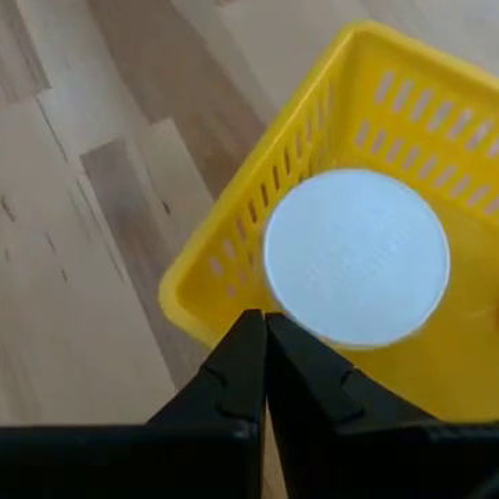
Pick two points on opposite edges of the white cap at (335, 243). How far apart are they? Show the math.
True size: about 4.5 cm
Opposite edges: (279, 206), (434, 310)
Size in the image = sqrt((434 - 279)^2 + (310 - 206)^2) = 187 px
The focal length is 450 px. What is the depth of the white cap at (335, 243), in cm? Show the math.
Depth = focal length * true size / size in the image = 450 * 4.5 / 187 = 10.8 cm
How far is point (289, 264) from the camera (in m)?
0.111
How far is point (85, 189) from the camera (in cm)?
19.1
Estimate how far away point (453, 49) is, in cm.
20.6
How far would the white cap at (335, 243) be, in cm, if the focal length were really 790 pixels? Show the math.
Depth = focal length * true size / size in the image = 790 * 4.5 / 187 = 19.0 cm
